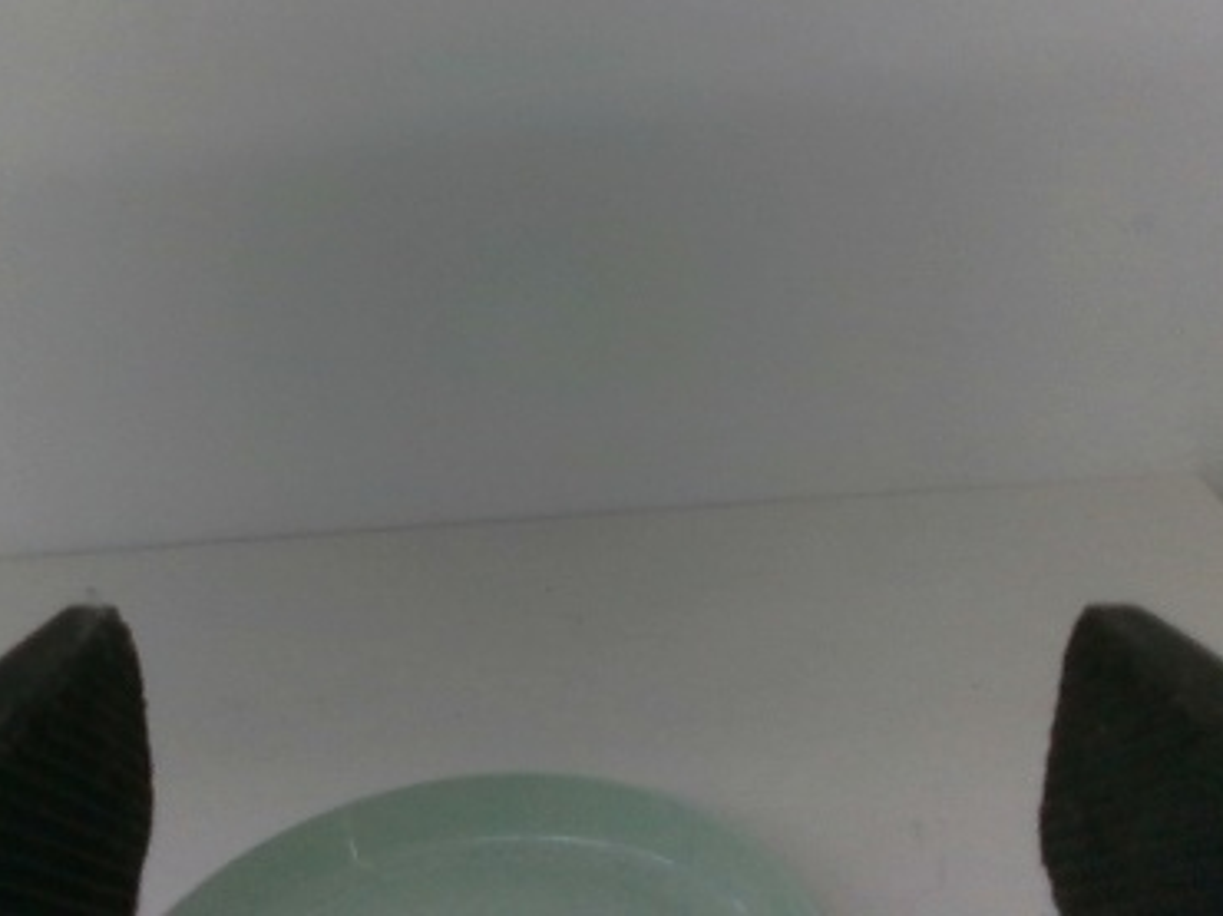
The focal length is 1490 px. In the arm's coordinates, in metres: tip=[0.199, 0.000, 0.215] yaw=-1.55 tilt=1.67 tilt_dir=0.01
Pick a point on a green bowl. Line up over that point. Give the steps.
Green bowl: pixel (477, 844)
Where the gripper would land: below the image
Offset right in the image ≈ -0.045 m
Offset up in the image ≈ 0.283 m
Image right, in the arm's axes = (cos(yaw), sin(yaw)) = (cos(-1.55), sin(-1.55)) = (0.021, -1.000)
Image up, in the arm's axes = (-sin(yaw), cos(yaw)) = (1.000, 0.021)
Move = offset right × image right + offset up × image up = -0.045 × (0.021, -1.000) + 0.283 × (1.000, 0.021) = (0.282, 0.051) m
Goal = tip + move = (0.199, 0.000) + (0.282, 0.051) = (0.481, 0.051) m
Distance to move = √(0.282² + 0.051²) = 0.287 m
Lined up already (within 0.02 m)? 0.287 ≥ 0.02, so no
